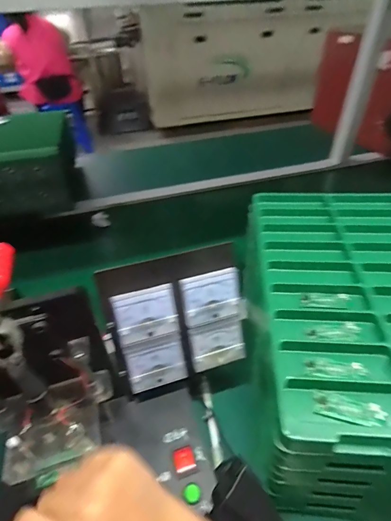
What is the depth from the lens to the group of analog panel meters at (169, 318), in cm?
36.7
